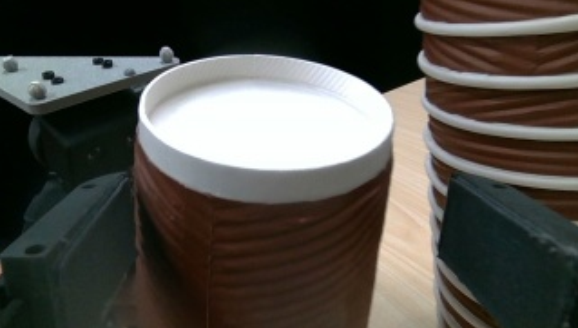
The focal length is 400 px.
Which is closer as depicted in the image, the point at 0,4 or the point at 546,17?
the point at 546,17

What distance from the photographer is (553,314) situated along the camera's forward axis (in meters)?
0.069

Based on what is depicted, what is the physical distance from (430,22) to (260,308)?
105 mm

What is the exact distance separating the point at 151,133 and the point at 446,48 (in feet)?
0.317

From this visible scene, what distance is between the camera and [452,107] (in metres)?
0.137

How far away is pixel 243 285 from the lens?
9.3 centimetres

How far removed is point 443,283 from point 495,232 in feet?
0.366

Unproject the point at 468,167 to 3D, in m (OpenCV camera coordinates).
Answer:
(0.059, 0.001, 0.137)

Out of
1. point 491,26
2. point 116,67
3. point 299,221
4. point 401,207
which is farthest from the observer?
point 401,207

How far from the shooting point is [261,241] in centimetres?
8.9

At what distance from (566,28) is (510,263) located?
62mm

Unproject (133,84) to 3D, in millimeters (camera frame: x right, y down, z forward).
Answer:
(-63, -32, 155)

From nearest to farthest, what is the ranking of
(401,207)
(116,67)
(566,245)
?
1. (566,245)
2. (116,67)
3. (401,207)

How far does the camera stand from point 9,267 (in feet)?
0.186

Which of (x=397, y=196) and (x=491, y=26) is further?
(x=397, y=196)

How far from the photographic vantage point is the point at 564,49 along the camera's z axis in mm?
106

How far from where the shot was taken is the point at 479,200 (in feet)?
0.286

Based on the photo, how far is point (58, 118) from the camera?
145 mm

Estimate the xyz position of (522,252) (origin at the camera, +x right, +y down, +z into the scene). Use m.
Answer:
(0.042, 0.016, 0.075)

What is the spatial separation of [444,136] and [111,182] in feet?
0.373

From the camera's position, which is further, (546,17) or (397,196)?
(397,196)

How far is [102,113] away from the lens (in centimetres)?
15.6

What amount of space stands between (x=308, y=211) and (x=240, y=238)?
0.017 m
